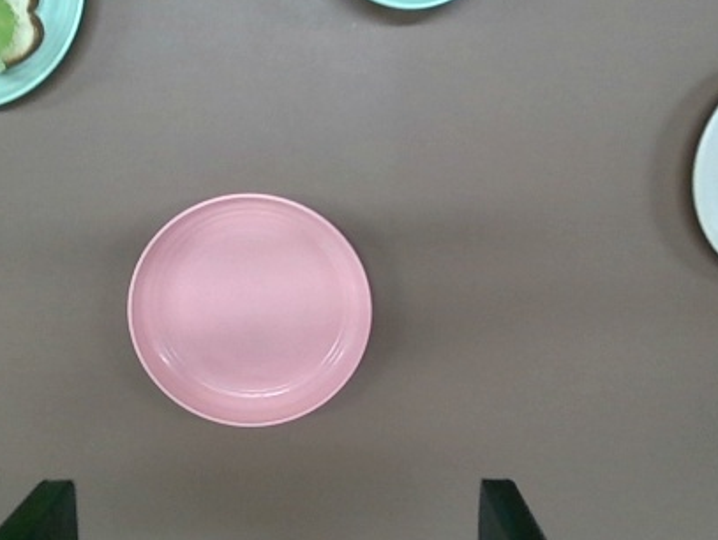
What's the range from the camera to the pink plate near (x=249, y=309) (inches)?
about 22.7 inches
